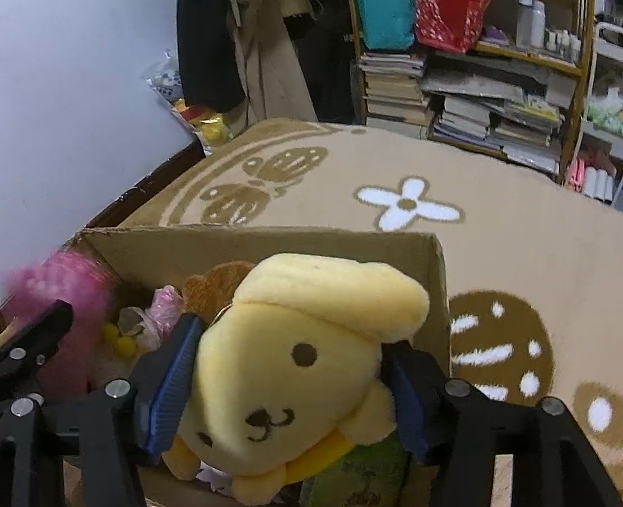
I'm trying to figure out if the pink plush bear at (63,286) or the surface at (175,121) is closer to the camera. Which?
The pink plush bear at (63,286) is nearer the lens.
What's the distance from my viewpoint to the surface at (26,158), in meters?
The camera is 0.75 meters from the surface at (26,158).
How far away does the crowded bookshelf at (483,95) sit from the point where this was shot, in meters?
Roughly 0.83 meters.
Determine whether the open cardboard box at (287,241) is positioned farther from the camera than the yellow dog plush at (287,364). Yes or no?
yes
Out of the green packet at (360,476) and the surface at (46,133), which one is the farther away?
I'd go with the surface at (46,133).
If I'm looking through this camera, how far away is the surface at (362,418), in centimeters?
I'd estimate 9 centimeters.
